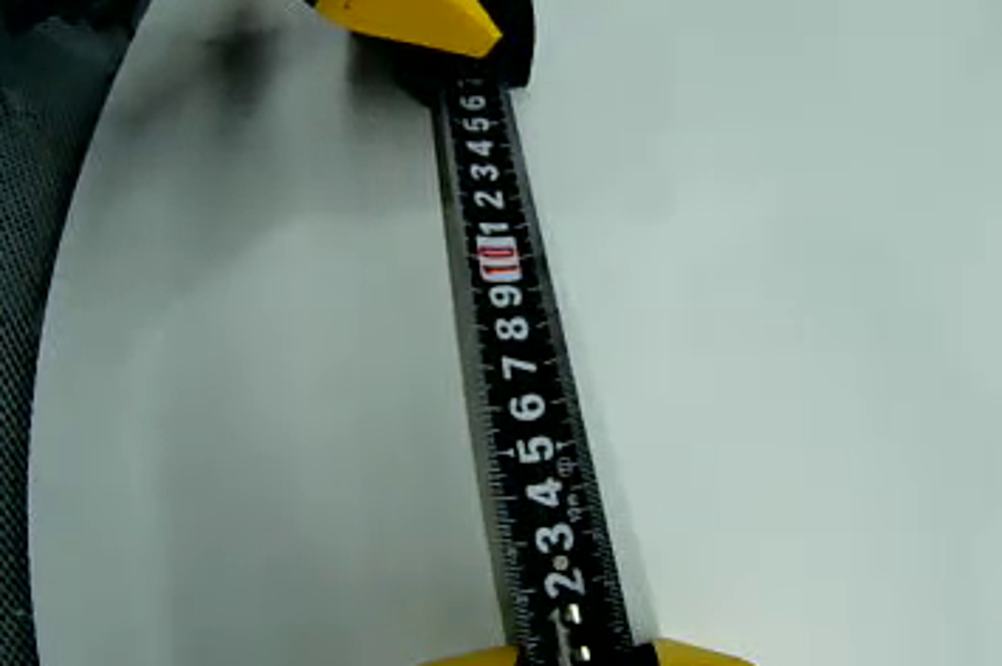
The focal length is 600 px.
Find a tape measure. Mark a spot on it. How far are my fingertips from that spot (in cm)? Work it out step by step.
Where the fingertips would meet: pixel (600, 622), depth ≈ 12.5 cm
Tape measure: pixel (543, 506), depth ≈ 11.6 cm
Forward = object depth - fingertip depth = 11.6 - 12.5 = -0.9 cm
Right of the fingertips ≈ -1.2 cm
Down from the fingertips ≈ -3.0 cm
Distance = √(forward² + right² + down²) = √((-0.9)² + (-1.2)² + (-3.0)²) = 3.4 cm
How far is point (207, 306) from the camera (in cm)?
15.9
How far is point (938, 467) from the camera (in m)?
0.142
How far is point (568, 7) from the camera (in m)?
0.201
